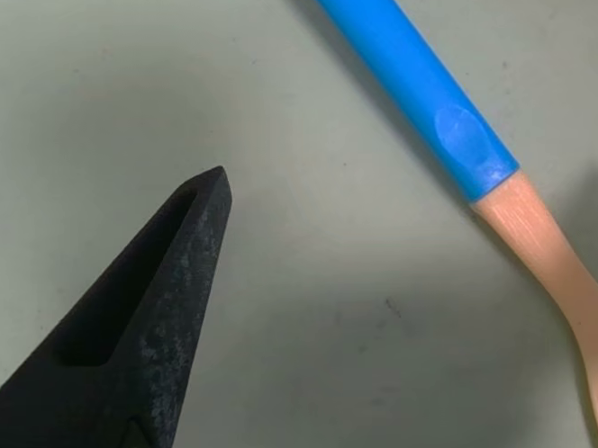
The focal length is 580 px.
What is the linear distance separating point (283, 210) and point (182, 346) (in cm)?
5.8

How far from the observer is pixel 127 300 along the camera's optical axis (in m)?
0.092

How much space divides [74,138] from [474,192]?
4.09 inches

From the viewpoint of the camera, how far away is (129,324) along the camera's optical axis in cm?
8.5

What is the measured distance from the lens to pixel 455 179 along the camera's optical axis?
0.133 m

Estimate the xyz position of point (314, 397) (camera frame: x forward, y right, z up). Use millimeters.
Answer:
(147, 5, -43)

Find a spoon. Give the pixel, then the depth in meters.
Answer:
(402, 49), 0.129 meters

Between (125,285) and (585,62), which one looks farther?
(585,62)

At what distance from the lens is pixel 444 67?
131mm

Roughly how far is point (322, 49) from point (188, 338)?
0.083 metres

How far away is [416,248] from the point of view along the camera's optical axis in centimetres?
14.4

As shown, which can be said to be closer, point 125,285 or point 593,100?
point 125,285

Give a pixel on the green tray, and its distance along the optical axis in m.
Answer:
(5, 14), 0.167 m

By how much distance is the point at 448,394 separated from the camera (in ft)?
0.462

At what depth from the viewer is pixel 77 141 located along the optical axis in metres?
0.161

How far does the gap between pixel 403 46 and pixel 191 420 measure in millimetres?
105

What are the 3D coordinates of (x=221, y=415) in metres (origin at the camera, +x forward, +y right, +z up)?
(0.152, -0.019, -0.048)

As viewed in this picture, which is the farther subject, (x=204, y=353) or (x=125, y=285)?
(x=204, y=353)

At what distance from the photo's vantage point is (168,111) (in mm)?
157
